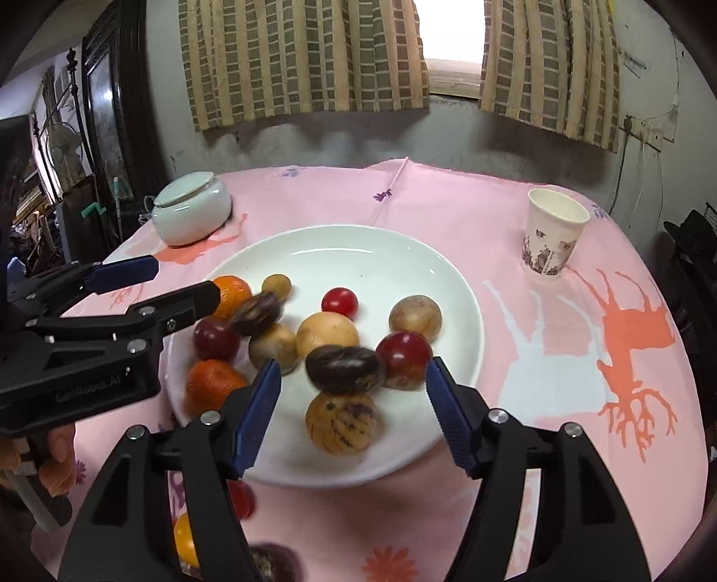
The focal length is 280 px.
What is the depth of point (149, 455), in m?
0.053
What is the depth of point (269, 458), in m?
0.144
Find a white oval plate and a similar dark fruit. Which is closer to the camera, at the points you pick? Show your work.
White oval plate: pixel (382, 265), depth ≈ 27.2 cm
Similar dark fruit: pixel (334, 368), depth ≈ 13.9 cm
Comparison: 13.9 < 27.2
Closer to the camera: similar dark fruit
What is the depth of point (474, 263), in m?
0.275
